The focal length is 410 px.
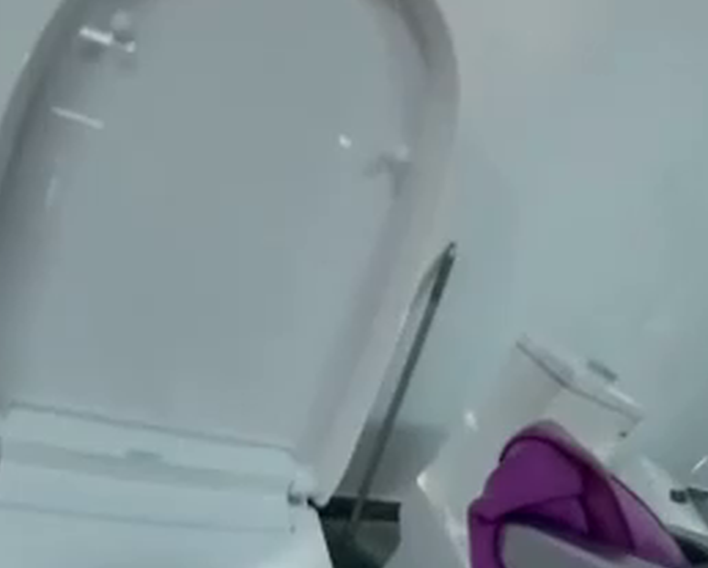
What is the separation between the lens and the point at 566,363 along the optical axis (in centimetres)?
60.2

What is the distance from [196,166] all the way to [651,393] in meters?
1.655

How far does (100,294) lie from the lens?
35.0cm

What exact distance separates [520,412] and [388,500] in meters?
0.598

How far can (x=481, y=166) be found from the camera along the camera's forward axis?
2.659ft

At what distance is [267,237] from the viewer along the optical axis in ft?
1.335

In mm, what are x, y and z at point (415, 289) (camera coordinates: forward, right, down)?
(448, 65, 5)

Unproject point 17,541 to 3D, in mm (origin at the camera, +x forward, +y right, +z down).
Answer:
(233, -280, 191)

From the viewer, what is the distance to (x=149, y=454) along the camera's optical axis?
0.358m

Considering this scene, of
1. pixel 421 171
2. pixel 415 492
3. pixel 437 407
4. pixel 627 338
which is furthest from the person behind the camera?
pixel 627 338

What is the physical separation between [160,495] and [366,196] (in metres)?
0.366

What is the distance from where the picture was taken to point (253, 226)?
0.400 m

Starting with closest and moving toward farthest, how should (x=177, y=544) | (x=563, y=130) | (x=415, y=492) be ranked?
1. (x=177, y=544)
2. (x=415, y=492)
3. (x=563, y=130)

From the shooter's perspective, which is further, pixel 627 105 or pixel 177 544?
pixel 627 105

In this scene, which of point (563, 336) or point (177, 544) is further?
point (563, 336)

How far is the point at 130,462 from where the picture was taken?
1.136 ft

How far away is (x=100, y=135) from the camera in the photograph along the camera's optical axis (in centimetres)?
32.6

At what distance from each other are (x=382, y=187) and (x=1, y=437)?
0.441 meters

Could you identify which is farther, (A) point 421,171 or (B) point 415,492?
(B) point 415,492

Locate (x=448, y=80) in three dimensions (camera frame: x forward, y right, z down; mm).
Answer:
(414, 91, -200)

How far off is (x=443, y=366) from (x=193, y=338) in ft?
2.207

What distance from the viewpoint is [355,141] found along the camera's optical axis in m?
0.420

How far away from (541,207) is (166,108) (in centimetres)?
77.0
